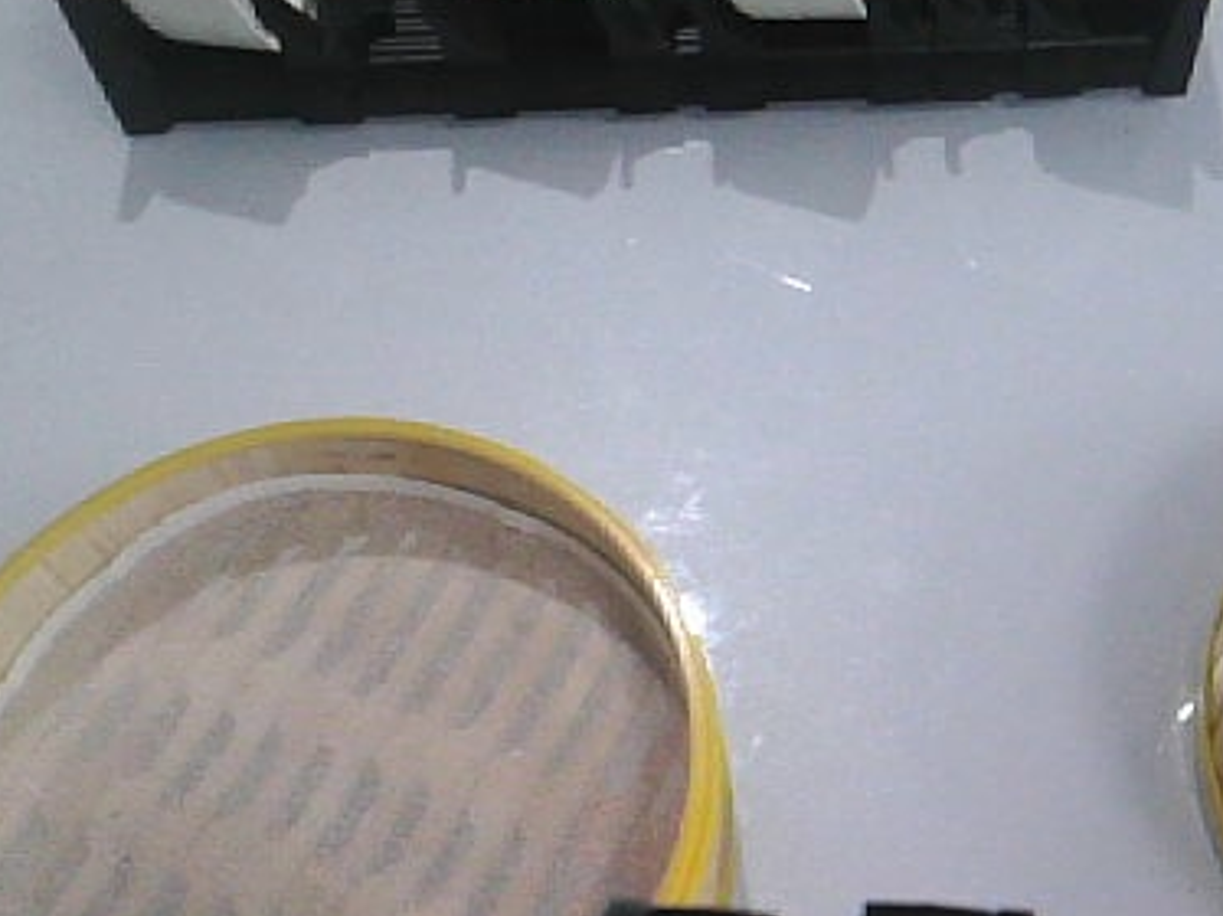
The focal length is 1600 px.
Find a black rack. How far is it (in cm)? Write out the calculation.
Position in the image: (963, 24)
Opposite edges: (80, 42), (1195, 42)
Size in pixels = 1195 - 80 = 1115 px
Physical size ≈ 39.9 cm
Depth = focal length · physical size / size in pixels = 1600 · 39.9 / 1115 = 57.3 cm
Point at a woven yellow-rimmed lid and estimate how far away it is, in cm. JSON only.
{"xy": [295, 754], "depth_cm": 46.6}
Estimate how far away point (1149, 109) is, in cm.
60.5
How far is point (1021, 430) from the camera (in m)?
0.542
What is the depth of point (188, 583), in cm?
48.6
